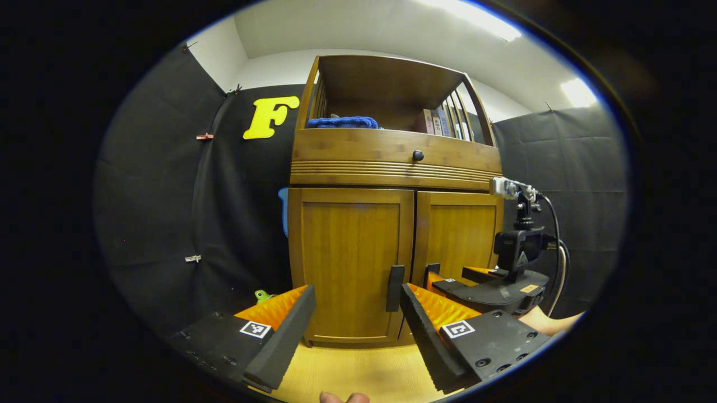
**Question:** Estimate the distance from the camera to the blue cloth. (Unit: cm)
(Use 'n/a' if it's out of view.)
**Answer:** 43.4

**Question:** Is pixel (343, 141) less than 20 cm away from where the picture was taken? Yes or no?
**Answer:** No

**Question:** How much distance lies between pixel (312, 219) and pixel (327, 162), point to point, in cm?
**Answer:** 14.8

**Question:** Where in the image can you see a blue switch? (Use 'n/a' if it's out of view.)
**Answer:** n/a

